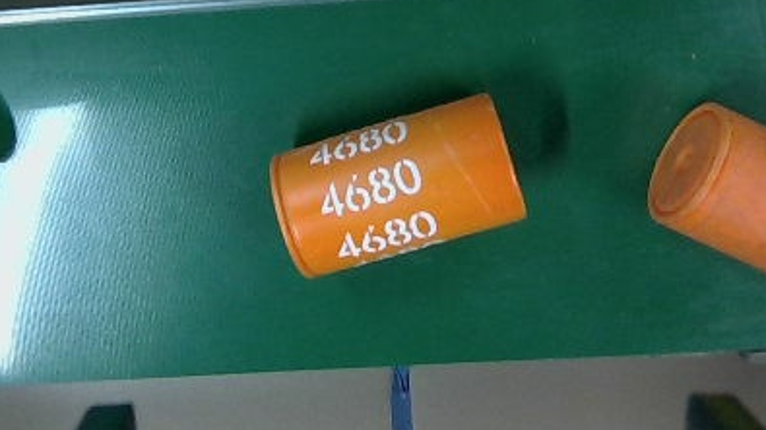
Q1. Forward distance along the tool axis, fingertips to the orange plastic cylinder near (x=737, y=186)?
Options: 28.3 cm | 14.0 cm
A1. 14.0 cm

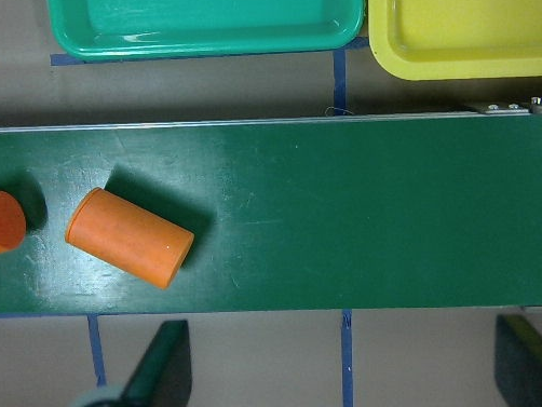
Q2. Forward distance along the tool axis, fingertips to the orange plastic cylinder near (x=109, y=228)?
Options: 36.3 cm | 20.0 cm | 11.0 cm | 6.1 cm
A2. 20.0 cm

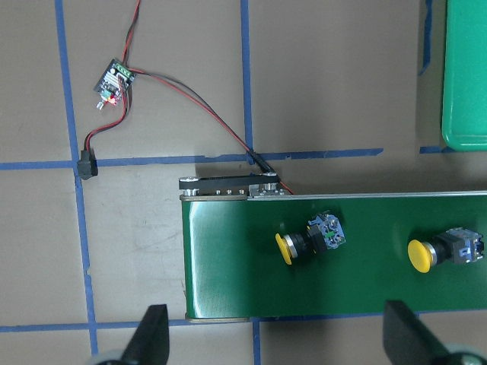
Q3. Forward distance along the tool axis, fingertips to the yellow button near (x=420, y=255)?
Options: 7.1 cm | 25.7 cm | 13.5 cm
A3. 25.7 cm

